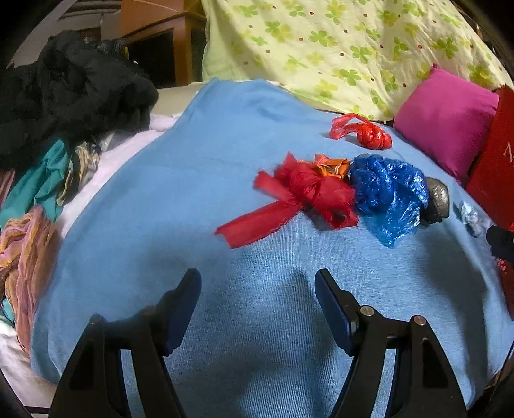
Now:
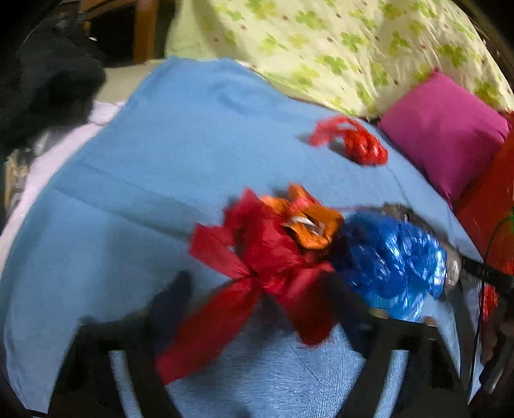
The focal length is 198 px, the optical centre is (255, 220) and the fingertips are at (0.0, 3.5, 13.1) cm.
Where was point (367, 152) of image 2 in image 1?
[373, 138]
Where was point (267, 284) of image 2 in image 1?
[306, 193]
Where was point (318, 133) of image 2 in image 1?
[334, 128]
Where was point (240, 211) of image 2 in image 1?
[284, 166]
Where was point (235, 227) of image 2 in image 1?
[283, 172]
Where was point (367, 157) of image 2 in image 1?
[373, 141]
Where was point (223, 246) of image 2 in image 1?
[275, 183]
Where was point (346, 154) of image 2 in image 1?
[359, 142]
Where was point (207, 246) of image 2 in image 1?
[266, 181]
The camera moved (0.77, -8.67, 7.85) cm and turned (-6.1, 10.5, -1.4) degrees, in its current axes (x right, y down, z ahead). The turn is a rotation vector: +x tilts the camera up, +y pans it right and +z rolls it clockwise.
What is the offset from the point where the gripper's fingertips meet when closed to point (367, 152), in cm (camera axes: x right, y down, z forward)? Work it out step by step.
Match in image 1: (373, 138)
Lens distortion: too large to triangulate
Depth by eye ~ 24.6 cm
Right of the camera ~ 16.6 cm
Down from the camera ~ -9.9 cm
Offset = (right, down, depth) - fingertips = (16.6, -9.9, 24.6) - (0.0, 3.5, 13.1) = (16.6, -13.4, 11.5) cm
Between the fingers? no
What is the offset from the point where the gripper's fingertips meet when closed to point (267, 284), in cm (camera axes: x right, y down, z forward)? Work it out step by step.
Match in image 1: (306, 193)
Lens distortion: small
Corrected for the turn = (306, 193) rotated by (6.1, -10.5, 1.4) degrees = (270, 173)
Shift in y = 173 - 284 = -111 px
Pixels from centre = 173 - 220 = -47 px
Depth = (focal length * move down - pixels from centre * move ahead) / shift = (198 * (-8.67) - (-47) * 7.85) / (-111) = (-1716.66 - (-368.95)) / (-111) = -1347.71 / (-111) = 12.1 cm
Right of the camera ~ 0.8 cm
Down from the camera ~ 4.1 cm
Offset = (right, down, depth) - fingertips = (0.8, 4.1, 12.1) - (0.0, 3.5, 13.1) = (0.8, 0.6, -1.0) cm
Between the fingers? yes
